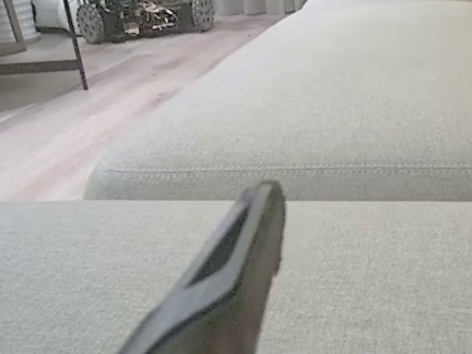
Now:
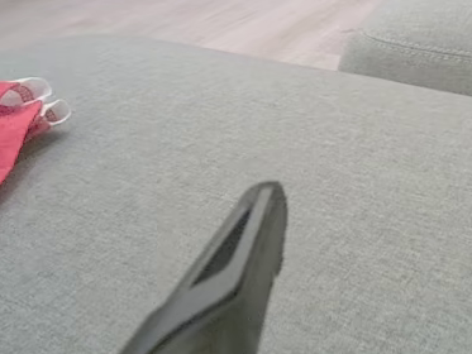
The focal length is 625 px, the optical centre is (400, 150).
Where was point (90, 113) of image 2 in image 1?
out of view
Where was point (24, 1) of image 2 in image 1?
out of view
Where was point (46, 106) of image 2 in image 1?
out of view
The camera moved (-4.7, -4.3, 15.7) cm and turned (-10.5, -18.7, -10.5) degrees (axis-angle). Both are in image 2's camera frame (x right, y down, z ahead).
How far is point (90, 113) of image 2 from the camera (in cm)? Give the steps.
In image 1: out of view, so can't triangulate
Depth by eye ≈ 37.9 cm
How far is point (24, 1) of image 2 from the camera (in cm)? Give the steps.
In image 1: out of view, so can't triangulate
Depth by eye ≈ 181.8 cm
